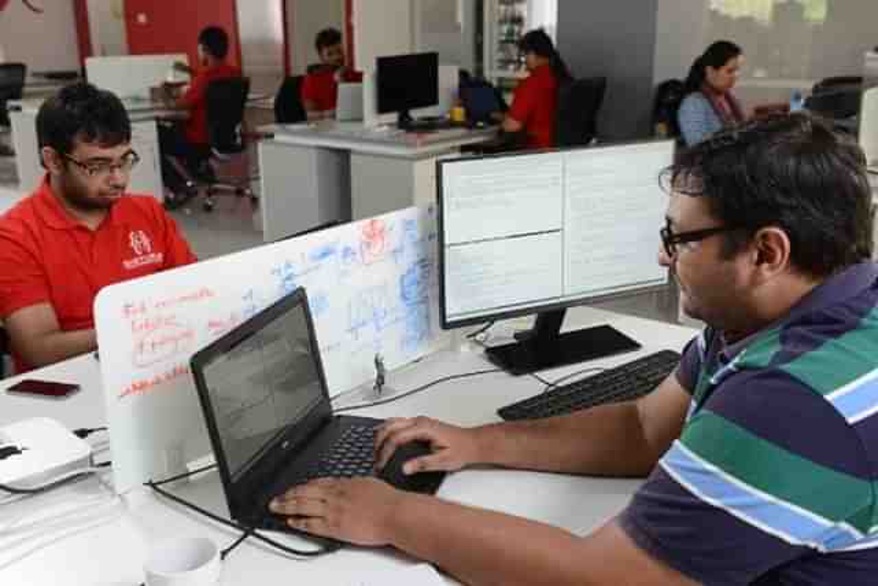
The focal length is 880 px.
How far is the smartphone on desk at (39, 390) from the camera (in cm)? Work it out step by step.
Edges: (11, 385), (77, 392)
Actual size: about 12.6 cm
Size in the image = sqrt((77 - 11)^2 + (392 - 385)^2) = 66 px
Depth = focal length * actual size / size in the image = 880 * 12.6 / 66 = 168.0 cm
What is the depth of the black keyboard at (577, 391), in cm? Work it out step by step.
Edges: (502, 419), (680, 358)
Actual size: about 34.8 cm
Size in the image = sqrt((680 - 502)^2 + (419 - 358)^2) = 188 px
Depth = focal length * actual size / size in the image = 880 * 34.8 / 188 = 162.9 cm
